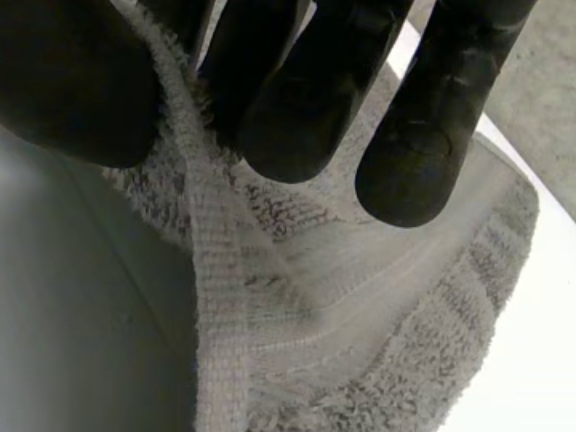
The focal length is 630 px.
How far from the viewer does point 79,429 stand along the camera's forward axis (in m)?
0.140

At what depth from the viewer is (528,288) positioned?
0.432 metres

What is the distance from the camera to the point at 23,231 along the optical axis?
0.156 meters

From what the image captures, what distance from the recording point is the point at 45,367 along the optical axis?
141 mm

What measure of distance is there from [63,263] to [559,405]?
0.284m

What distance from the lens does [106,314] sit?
0.160 meters

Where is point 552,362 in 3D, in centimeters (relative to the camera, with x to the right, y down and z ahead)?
(14.9, 8.3, 37.7)

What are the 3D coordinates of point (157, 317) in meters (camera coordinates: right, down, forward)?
(-0.036, 0.028, 0.172)

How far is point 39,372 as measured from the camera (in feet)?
0.458

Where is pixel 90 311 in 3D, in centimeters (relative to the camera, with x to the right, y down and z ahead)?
(-5.1, 2.5, 15.8)

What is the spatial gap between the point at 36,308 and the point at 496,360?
0.246m

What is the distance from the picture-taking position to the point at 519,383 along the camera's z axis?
1.073 ft

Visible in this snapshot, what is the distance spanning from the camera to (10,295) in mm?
144

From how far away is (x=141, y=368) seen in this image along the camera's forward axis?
160 mm
